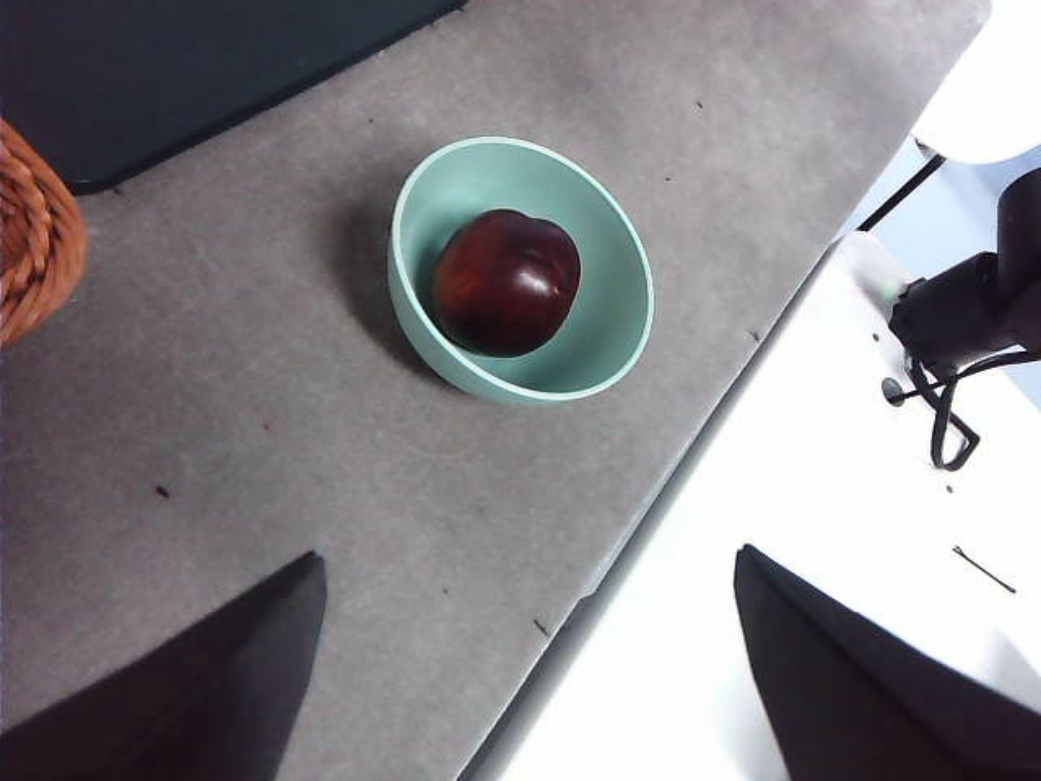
How many centimeters is the plum from the camera along each axis? The axes are x right, y down, z forward; give signed x, y, z.
(-1.1, -4.4, 29.7)
